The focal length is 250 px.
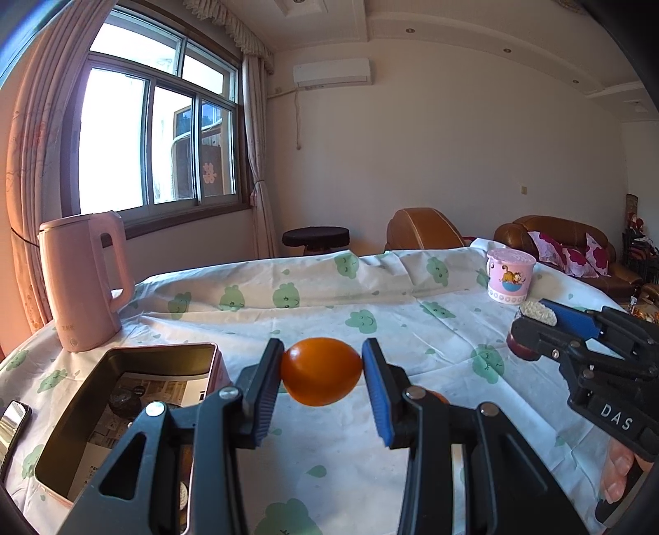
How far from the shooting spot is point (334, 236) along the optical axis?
2.047 m

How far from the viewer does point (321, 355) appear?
103mm

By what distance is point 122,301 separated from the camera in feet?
1.059

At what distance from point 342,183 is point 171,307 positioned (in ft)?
7.533

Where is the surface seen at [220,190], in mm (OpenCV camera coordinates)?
(-889, -791, 1968)

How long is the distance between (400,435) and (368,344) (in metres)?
0.050

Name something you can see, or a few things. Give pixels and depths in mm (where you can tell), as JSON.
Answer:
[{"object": "pink lidded cartoon cup", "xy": [511, 280], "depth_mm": 347}, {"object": "open metal tin", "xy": [62, 461]}, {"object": "table", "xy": [371, 296], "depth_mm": 415}, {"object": "pink kettle", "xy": [82, 280]}, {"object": "orange fruit", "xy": [320, 371], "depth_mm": 100}]

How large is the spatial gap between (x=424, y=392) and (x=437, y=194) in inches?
101.76

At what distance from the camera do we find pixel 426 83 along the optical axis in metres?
1.814

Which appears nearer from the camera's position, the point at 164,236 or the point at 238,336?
the point at 238,336

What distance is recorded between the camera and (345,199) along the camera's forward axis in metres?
2.425

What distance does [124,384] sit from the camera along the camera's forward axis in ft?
0.674

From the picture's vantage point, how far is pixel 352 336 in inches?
12.53

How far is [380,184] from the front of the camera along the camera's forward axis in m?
2.307

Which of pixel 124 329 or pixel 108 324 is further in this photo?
pixel 124 329

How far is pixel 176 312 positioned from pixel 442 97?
2.832 m

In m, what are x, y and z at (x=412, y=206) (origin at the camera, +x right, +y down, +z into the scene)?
(0.903, -0.744, 2.317)

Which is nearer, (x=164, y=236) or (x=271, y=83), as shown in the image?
(x=164, y=236)
